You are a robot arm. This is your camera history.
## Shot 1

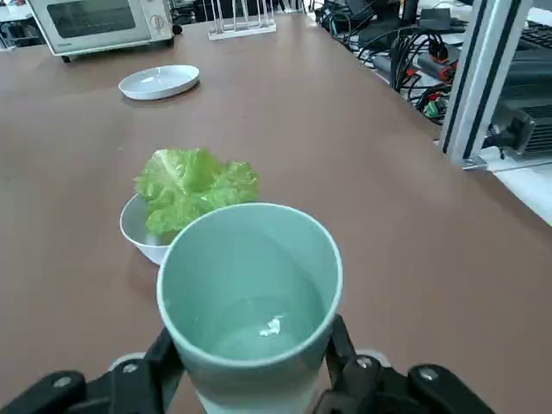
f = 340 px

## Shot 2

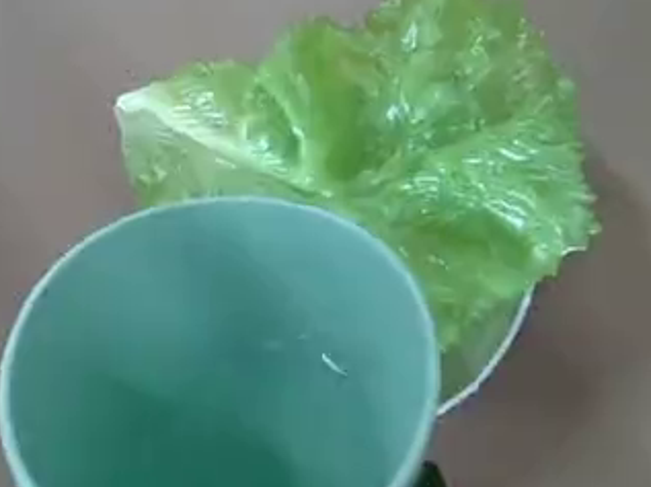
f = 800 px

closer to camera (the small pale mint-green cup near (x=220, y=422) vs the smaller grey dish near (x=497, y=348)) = the small pale mint-green cup
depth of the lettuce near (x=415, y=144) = 25.0 cm
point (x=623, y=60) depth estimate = 28.8 cm
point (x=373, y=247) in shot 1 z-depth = 35.0 cm
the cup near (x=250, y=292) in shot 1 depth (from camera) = 16.4 cm
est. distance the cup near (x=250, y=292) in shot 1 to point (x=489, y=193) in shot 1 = 35.9 cm
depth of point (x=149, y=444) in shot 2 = 15.9 cm
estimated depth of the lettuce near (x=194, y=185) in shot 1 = 36.3 cm
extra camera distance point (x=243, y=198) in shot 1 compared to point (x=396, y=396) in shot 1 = 24.0 cm
